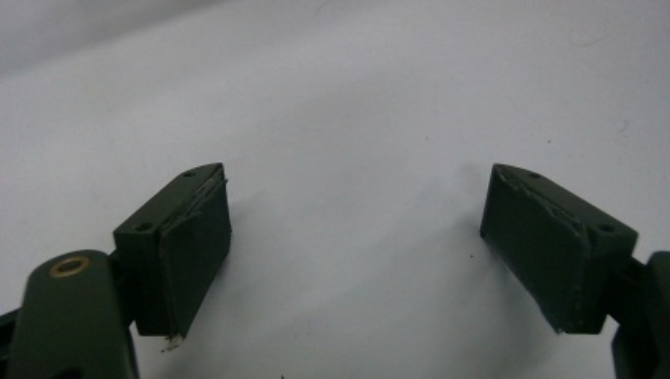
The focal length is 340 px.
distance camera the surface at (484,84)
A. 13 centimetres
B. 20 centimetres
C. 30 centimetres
A
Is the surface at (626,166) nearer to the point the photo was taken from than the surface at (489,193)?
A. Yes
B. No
B
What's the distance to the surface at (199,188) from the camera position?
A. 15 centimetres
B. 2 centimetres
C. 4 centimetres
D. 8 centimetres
D
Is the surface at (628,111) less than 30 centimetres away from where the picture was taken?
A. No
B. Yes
B
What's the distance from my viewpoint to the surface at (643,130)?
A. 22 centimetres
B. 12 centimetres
B
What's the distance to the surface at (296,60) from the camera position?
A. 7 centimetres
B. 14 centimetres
B
